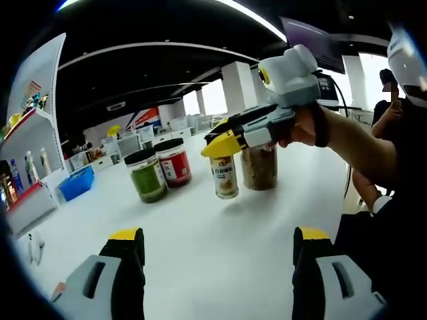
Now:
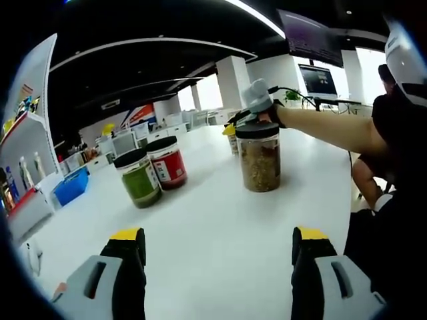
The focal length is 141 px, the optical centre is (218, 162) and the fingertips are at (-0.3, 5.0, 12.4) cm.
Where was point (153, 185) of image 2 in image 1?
[160, 182]
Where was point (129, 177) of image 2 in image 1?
[138, 173]
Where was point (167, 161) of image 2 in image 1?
[174, 161]
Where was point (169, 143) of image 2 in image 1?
[175, 144]
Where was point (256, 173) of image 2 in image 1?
[255, 172]
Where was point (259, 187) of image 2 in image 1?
[258, 185]
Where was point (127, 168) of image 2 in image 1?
[136, 165]
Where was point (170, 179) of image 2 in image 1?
[176, 177]
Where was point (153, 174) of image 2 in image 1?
[160, 172]
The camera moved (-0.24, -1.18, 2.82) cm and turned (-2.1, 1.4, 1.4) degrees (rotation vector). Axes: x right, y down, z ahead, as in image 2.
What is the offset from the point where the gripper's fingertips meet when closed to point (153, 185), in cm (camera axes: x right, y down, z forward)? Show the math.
Match in image 1: (160, 182)
Lens distortion: small
With the camera's turn undone = (160, 182) rotated by (2.1, -1.4, -1.4) degrees = (157, 178)
Disparity in y = 178 - 185 = -7 px, too small to triangulate
Estimated depth: about 29.3 cm
Right of the camera: about -14.6 cm
Down from the camera: about 5.2 cm
From the fingertips = (right, down, depth) - fingertips = (-14.6, 5.2, 29.3) - (-0.3, 5.0, 12.4) = (-14.3, 0.2, 16.9) cm
Between the fingers? no
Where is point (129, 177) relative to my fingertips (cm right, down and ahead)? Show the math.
Match in image 1: (138, 173)
Lens distortion: too large to triangulate
Estimated depth: about 25.2 cm
Right of the camera: about -18.7 cm
Down from the camera: about 3.0 cm
From the fingertips = (right, down, depth) - fingertips = (-18.7, 3.0, 25.2) - (-0.3, 5.0, 12.4) = (-18.4, -2.0, 12.8) cm
Between the fingers? no
